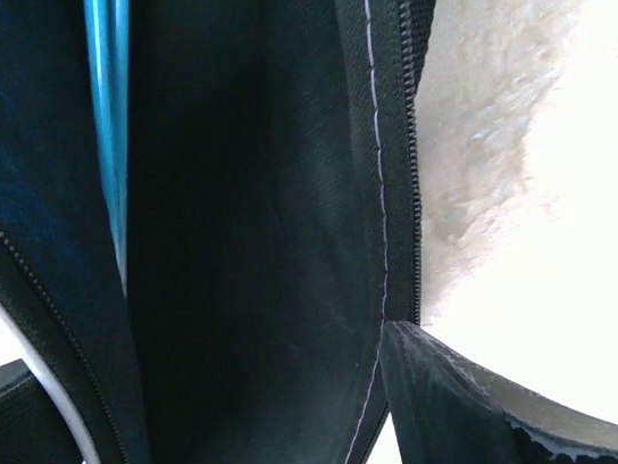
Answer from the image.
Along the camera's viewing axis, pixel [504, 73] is 18.7 cm out.
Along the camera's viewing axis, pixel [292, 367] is 19.0 cm out.
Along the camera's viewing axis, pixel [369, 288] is 16.7 cm out.
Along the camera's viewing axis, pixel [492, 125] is 19.1 cm out.
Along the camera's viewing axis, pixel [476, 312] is 20.3 cm out.
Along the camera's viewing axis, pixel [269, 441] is 19.8 cm out.
